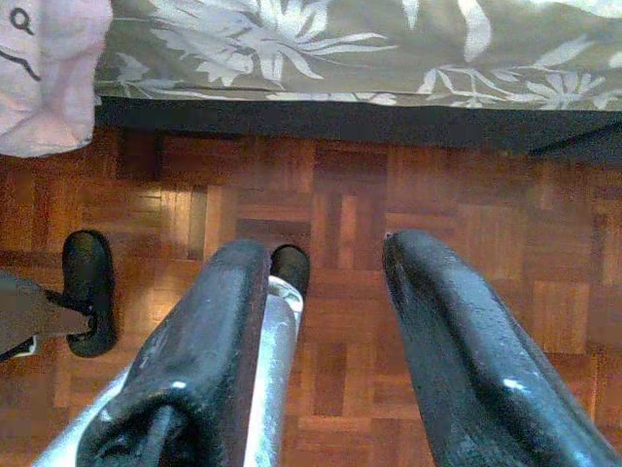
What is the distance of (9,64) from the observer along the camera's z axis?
0.27 metres

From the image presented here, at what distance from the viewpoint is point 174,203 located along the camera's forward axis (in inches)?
26.66

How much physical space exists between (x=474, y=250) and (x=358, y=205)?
233 millimetres

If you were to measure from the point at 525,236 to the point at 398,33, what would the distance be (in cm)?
54.9

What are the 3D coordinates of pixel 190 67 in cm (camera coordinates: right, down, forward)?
(-11.6, -16.0, 37.9)

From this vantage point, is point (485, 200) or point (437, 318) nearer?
point (437, 318)

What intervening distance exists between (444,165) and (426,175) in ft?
0.13

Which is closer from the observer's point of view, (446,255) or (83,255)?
(446,255)

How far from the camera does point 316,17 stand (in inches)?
11.97

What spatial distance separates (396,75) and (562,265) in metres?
0.57

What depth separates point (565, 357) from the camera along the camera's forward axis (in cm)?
73.1

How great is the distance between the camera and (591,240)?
730mm

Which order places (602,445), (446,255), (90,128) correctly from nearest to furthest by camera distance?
1. (602,445)
2. (446,255)
3. (90,128)

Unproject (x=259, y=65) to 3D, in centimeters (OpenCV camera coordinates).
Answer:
(-4.7, -15.9, 37.1)

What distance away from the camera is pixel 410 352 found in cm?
8.6

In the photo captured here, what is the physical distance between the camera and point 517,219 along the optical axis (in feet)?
2.35

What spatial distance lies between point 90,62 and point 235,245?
0.30m

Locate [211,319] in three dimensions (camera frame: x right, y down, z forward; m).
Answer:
(-0.015, 0.014, 0.061)

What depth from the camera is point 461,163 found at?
27.85 inches

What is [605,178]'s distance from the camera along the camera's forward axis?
72.8 cm

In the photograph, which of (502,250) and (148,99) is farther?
(502,250)

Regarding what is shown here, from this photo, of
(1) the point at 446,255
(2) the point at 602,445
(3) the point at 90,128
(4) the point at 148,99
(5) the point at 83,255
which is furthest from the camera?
(5) the point at 83,255

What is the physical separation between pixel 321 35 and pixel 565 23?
0.650 feet
